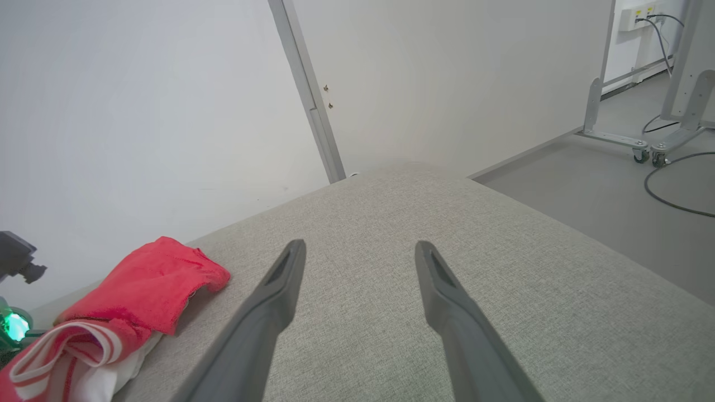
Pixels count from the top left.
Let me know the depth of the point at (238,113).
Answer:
~20.0 in
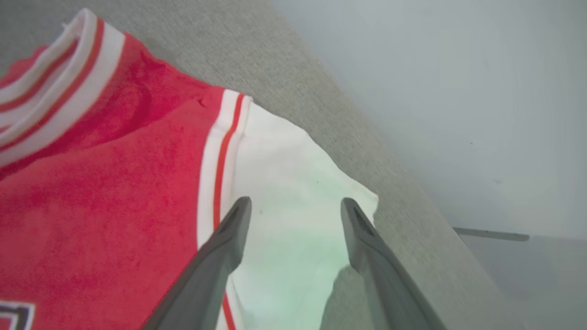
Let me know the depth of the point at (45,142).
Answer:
~5.0 in
